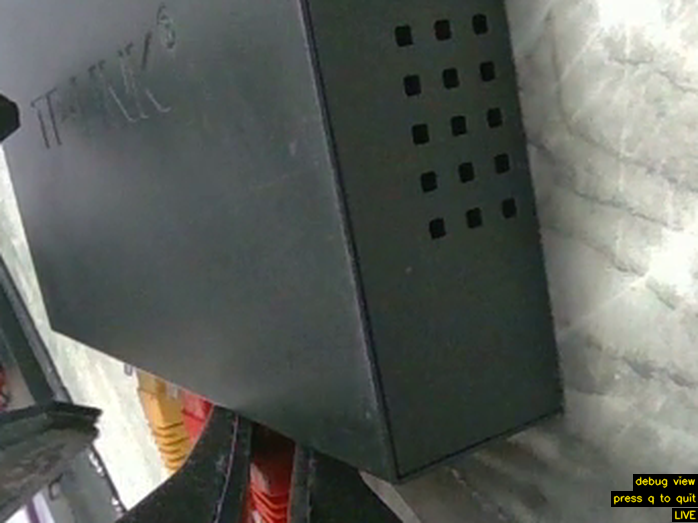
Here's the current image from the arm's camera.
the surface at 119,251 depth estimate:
154 mm.
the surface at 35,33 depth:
164 mm.
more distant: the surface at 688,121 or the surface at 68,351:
The surface at 68,351.
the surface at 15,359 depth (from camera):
398 mm.
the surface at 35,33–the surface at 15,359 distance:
267 mm.
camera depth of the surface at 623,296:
93 mm.
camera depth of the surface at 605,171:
92 mm.
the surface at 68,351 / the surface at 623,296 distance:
290 mm.
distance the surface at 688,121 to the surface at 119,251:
102 mm.
